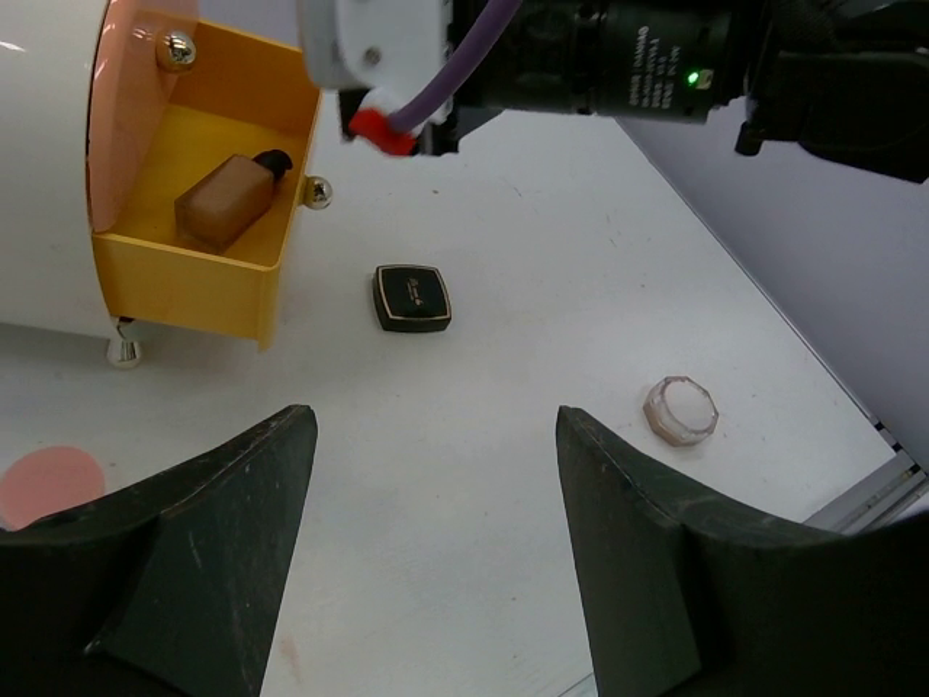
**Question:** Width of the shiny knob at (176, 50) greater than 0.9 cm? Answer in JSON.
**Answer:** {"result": true}

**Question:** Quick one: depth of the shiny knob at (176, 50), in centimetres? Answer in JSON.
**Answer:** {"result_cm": 30.7}

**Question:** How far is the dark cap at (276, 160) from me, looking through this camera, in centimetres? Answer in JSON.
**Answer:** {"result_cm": 40.8}

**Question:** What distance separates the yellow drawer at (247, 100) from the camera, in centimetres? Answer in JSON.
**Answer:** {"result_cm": 44.1}

